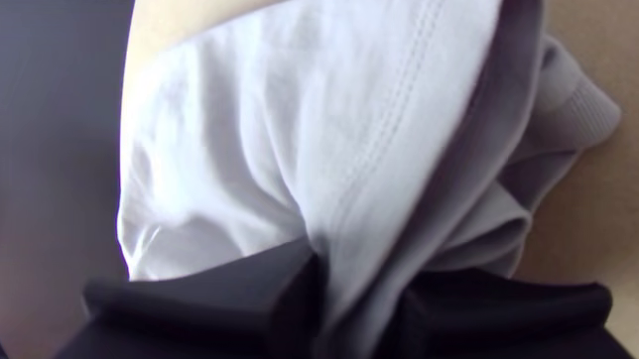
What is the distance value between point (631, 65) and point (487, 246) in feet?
0.20

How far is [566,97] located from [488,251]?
4.3 centimetres

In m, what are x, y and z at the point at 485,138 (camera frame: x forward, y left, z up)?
(0.069, -0.037, 0.009)

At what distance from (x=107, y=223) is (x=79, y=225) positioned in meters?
0.13

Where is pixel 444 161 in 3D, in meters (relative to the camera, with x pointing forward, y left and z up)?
(0.072, -0.027, 0.004)

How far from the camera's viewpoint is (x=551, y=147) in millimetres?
74

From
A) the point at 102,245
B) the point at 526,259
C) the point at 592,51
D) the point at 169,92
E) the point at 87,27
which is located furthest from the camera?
the point at 102,245

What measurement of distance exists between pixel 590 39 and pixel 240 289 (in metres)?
0.10

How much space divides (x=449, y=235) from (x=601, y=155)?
0.157 feet

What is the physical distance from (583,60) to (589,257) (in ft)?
0.18

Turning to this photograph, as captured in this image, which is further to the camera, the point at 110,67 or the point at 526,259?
the point at 110,67

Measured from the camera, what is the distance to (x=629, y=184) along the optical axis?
0.06 m

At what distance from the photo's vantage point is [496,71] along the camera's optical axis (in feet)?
0.22

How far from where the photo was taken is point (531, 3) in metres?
0.06

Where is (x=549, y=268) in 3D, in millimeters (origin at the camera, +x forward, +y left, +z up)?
(80, -65, -27)

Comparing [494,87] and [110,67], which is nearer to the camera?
[494,87]

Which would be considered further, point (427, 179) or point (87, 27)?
point (87, 27)

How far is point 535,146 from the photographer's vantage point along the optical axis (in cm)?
7.5

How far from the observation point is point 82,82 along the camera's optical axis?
1.09m

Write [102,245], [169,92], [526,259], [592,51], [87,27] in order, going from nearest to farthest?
[592,51] → [526,259] → [169,92] → [87,27] → [102,245]

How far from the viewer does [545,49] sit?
65 mm

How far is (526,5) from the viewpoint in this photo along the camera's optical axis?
62 mm

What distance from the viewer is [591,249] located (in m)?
0.07
